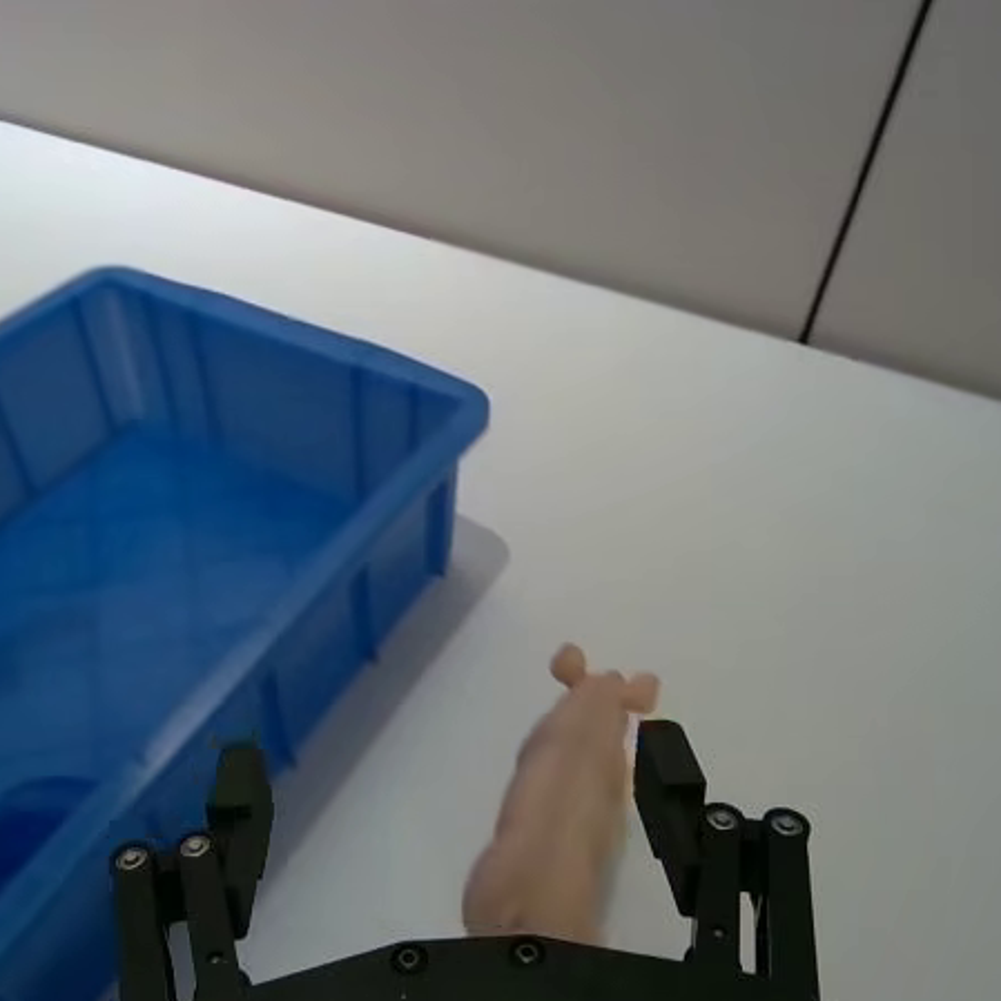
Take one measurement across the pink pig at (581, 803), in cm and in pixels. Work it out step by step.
Physical size ≈ 3.0 cm
Edges: (510, 787), (625, 814)
Size in the image = √((625 - 510)² + (814 - 787)²) = 118 px
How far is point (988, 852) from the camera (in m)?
0.254
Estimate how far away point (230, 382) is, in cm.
34.3
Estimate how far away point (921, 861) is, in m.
0.252
